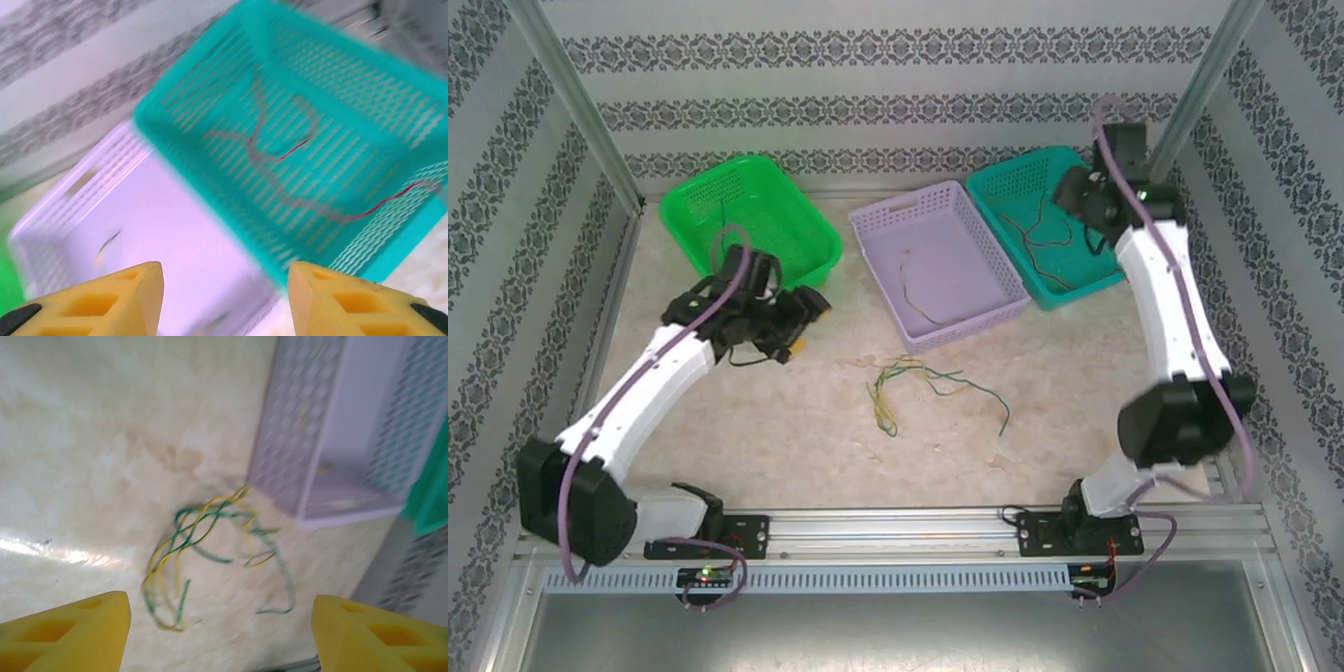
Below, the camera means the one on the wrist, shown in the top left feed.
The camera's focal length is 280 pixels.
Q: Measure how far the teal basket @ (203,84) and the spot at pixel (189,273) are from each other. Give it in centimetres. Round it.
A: 28
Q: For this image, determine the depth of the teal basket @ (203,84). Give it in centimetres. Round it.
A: 43
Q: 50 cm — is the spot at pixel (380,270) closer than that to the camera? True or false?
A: true
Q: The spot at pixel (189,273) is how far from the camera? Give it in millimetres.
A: 394
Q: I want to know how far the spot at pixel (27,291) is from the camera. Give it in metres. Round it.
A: 0.37
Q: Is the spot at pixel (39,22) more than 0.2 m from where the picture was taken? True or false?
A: true
